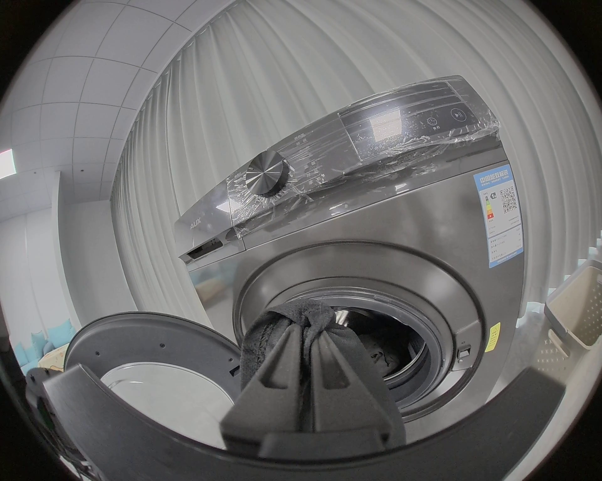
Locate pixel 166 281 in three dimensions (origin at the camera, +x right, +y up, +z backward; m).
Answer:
(-1.281, -0.392, -1.231)

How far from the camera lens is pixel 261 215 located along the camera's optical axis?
214mm

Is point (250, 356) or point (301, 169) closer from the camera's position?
point (250, 356)

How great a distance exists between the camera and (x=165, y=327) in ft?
0.669

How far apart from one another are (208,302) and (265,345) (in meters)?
0.319

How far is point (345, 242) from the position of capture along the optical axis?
0.188 m

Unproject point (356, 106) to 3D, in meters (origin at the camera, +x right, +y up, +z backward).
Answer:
(0.065, 0.159, -0.154)

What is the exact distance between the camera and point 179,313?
4.053ft

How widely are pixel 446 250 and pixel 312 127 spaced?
8.45 inches

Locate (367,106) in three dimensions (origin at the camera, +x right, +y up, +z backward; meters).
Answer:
(0.076, 0.157, -0.148)

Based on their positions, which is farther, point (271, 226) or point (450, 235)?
point (271, 226)

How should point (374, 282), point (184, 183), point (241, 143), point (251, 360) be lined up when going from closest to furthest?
point (251, 360)
point (374, 282)
point (241, 143)
point (184, 183)

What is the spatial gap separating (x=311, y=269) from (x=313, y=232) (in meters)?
0.052

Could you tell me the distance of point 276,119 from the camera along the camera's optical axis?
62.6 cm

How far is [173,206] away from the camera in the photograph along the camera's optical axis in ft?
3.166

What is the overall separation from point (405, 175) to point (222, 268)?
12.13 inches

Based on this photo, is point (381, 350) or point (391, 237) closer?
point (391, 237)

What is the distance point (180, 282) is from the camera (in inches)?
42.96

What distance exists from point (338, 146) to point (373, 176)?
52mm

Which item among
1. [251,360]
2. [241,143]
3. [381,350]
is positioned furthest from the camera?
[241,143]

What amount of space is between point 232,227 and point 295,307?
184 millimetres

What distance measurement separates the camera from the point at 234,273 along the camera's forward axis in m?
0.266

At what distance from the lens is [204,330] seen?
253 mm
